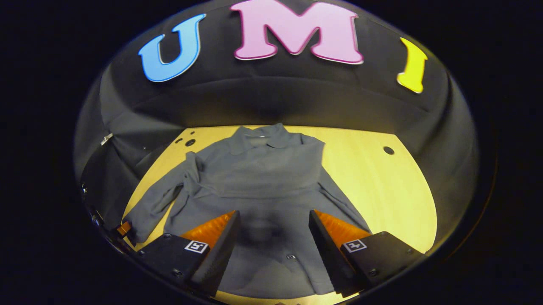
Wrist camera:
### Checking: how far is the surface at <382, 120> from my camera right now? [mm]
436 mm.

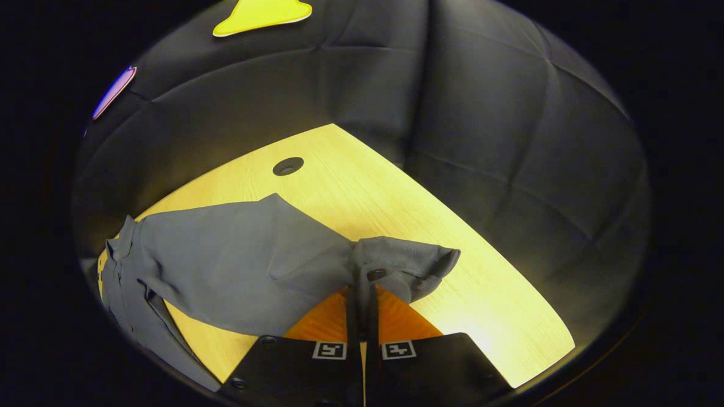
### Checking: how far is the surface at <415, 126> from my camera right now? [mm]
399 mm.

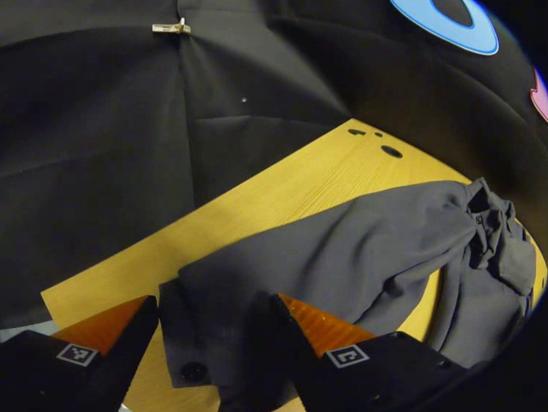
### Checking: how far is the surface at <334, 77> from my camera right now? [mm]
522 mm.

